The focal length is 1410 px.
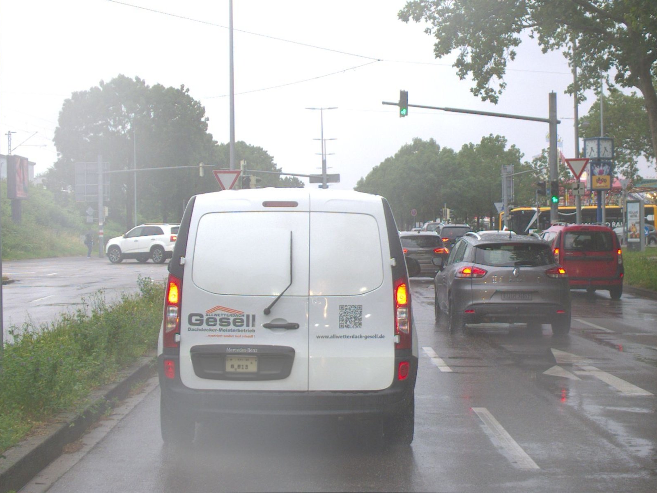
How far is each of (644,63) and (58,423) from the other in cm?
2983

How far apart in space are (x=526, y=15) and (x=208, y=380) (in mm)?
30330

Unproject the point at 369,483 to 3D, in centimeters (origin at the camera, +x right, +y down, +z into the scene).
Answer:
(25, 144, 858)

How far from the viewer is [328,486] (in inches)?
344

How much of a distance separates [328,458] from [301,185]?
173 centimetres

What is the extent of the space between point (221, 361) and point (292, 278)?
2.27ft

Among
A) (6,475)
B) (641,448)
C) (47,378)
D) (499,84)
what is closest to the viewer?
(6,475)

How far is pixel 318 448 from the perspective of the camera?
358 inches

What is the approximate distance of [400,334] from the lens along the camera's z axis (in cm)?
891

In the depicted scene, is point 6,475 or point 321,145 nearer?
point 6,475

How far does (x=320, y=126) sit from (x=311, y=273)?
926mm

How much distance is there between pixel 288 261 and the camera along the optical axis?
8885 mm

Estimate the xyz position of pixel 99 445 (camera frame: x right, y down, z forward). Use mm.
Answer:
(-1548, 1334, 9520)

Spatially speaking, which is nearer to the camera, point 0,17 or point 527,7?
point 0,17

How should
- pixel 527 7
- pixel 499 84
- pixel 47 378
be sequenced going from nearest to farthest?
pixel 47 378
pixel 527 7
pixel 499 84

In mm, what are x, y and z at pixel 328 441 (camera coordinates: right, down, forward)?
(2, 1214, 8834)

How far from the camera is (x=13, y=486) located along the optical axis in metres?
7.65

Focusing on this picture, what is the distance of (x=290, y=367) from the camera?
29.1ft

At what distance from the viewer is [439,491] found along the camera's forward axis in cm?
837

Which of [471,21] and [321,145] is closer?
[321,145]

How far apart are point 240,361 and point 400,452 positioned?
116 cm

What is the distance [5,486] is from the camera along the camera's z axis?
7.46 meters

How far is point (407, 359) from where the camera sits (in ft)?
29.3
